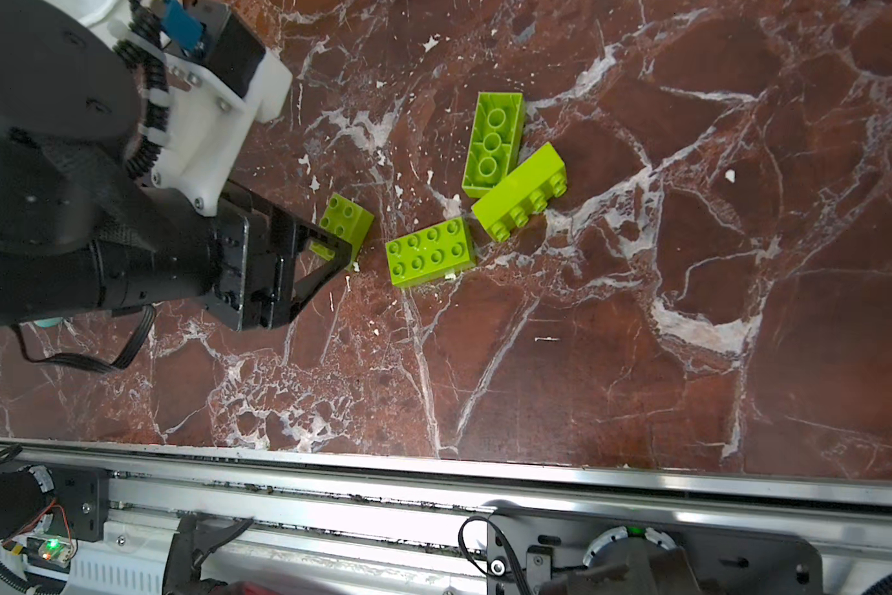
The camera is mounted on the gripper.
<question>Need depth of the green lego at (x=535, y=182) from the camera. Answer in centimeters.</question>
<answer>28.8 cm.</answer>
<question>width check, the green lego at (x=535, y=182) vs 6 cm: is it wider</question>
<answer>No.</answer>
